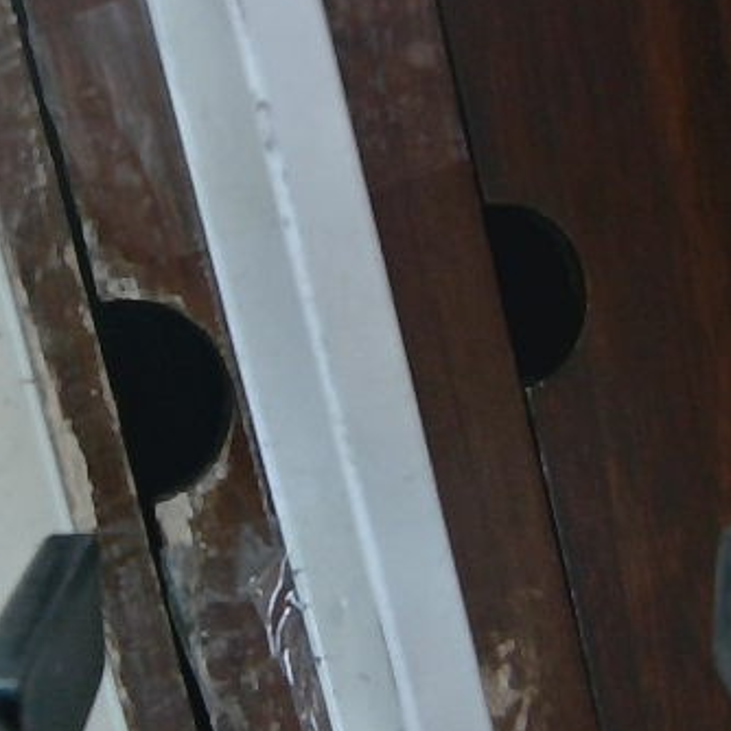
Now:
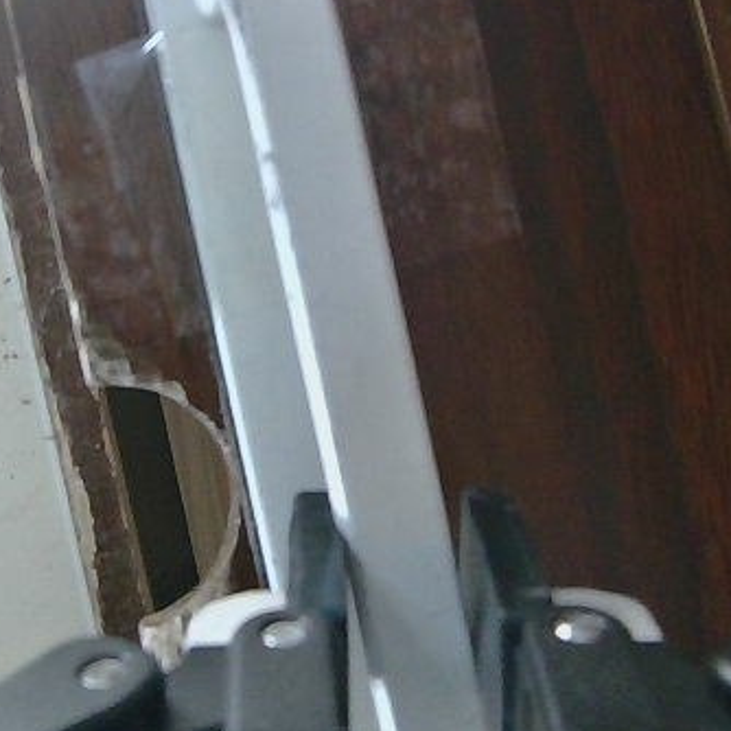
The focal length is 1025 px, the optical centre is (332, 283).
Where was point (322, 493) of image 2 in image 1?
moved
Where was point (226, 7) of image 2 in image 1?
moved
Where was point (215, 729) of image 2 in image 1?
on the gripper
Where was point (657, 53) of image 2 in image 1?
out of view
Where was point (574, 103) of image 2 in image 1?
out of view
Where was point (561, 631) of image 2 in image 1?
on the gripper
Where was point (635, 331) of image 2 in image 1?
out of view
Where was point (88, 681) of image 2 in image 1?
on the gripper
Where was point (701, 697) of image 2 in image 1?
on the gripper
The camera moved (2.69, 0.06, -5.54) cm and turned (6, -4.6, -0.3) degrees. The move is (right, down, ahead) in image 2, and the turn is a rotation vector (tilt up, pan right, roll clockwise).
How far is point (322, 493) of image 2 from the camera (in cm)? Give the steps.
In image 1: it moved, so can't triangulate
Estimated depth ≈ 14.9 cm
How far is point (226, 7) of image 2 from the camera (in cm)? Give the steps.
In image 1: it moved, so can't triangulate
Estimated depth ≈ 13.9 cm
